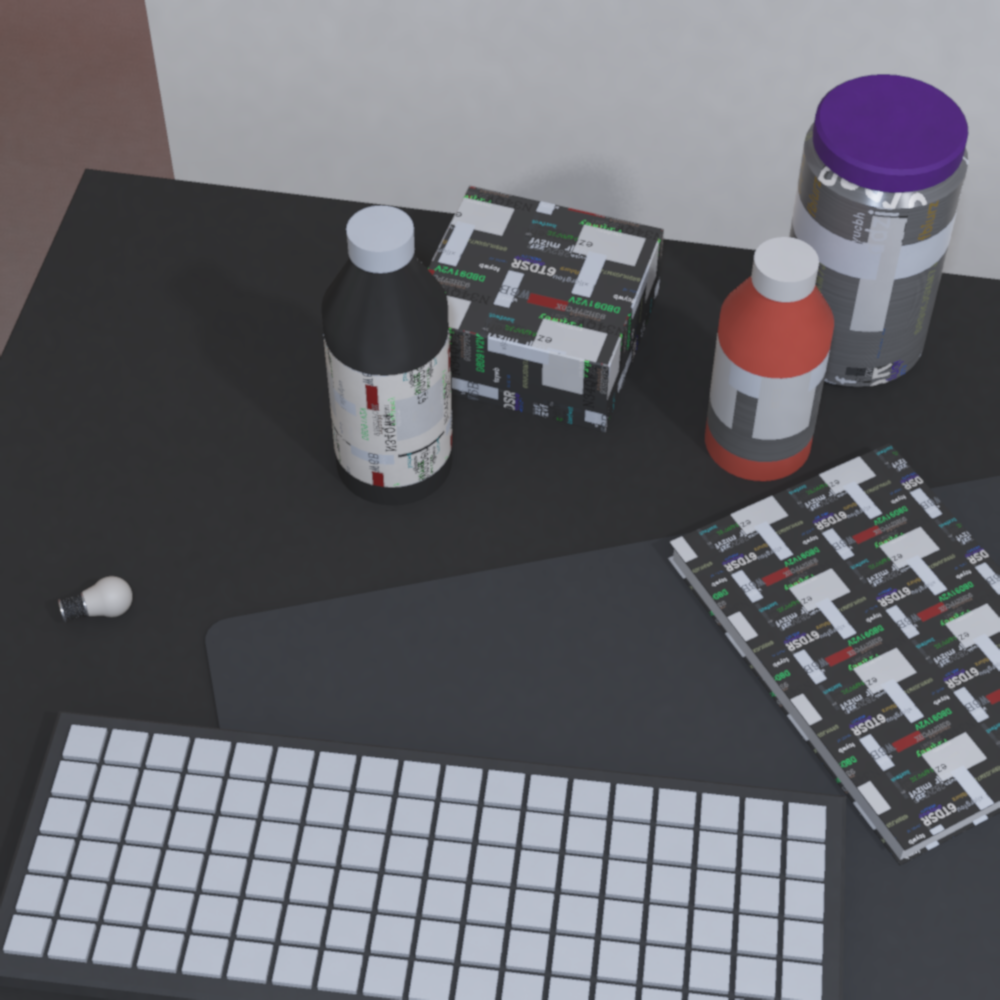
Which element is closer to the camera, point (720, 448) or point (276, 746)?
point (276, 746)

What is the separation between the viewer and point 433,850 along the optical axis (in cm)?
85.5

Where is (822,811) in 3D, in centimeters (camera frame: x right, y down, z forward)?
(14.1, 13.6, 86.7)

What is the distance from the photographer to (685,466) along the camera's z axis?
101.5 cm

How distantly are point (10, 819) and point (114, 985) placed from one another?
10.6 centimetres

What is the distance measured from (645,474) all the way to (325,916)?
29.7 centimetres

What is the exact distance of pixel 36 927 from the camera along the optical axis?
832 millimetres

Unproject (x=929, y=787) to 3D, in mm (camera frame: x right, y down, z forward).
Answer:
(191, 128, 878)

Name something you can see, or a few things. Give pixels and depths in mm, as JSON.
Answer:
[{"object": "bottle", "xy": [769, 365], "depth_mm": 943}]

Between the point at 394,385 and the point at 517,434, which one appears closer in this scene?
the point at 394,385

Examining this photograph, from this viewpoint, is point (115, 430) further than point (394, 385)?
Yes

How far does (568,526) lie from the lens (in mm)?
991

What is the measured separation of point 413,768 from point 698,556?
7.11 inches

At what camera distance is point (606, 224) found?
1.054 meters

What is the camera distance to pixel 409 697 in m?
0.924

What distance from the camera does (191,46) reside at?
50.41 inches

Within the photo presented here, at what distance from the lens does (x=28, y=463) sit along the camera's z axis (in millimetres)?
1016

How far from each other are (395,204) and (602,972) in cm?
68.0
